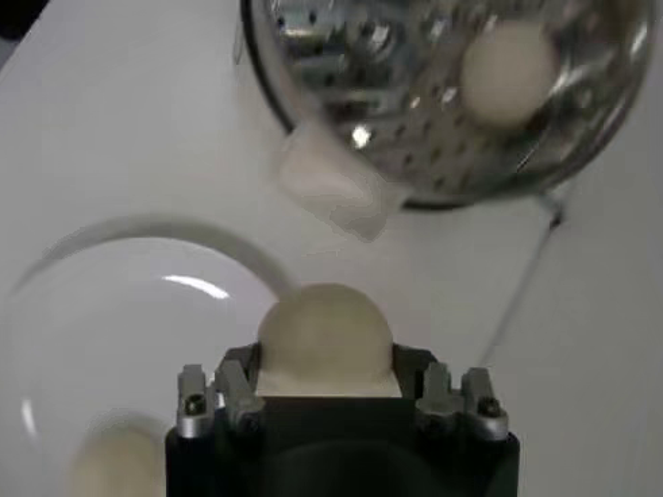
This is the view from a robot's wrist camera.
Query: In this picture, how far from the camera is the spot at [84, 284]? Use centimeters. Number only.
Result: 42.7
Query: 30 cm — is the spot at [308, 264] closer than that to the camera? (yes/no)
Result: No
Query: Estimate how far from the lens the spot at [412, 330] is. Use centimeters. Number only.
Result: 56.1
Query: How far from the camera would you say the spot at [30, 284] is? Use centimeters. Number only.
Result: 41.0
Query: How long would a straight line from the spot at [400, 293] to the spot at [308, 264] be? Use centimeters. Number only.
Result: 12.5
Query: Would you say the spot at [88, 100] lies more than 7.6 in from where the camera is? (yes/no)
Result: Yes
